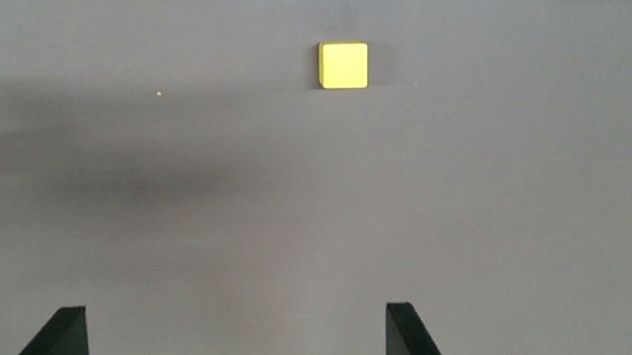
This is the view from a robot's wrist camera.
Question: What's the distance to the yellow block from the camera position (cm)? Round it.
Answer: Measured from the camera, the yellow block is 56 cm away.

Question: Does the yellow block appear on the right-hand side relative to the gripper? Write 1 for yes and 0 for no.
Answer: 1

Question: Determine, in the wrist camera frame, whether the TCP must shift up or down to point straight at the yellow block.
Answer: To point straight at the yellow block, the robot's hand shifts in its camera picture up.

